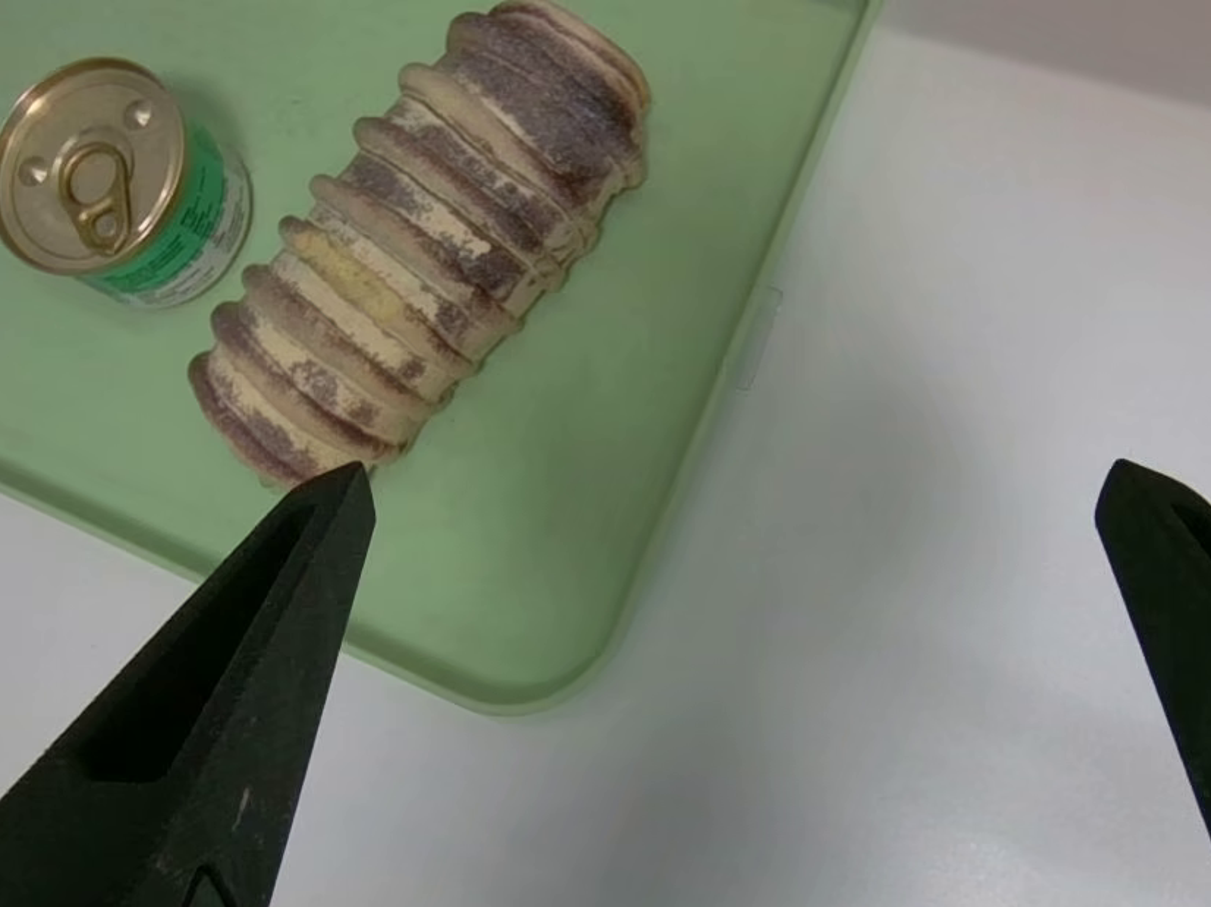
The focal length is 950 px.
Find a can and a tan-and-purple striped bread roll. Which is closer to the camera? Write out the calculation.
Can: at (118, 180), depth ~ 27.3 cm
Tan-and-purple striped bread roll: at (449, 229), depth ~ 24.7 cm
Compare the depths: 24.7 < 27.3
Closer: tan-and-purple striped bread roll
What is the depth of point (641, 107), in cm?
26.8
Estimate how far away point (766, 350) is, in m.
0.269
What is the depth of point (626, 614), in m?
0.264
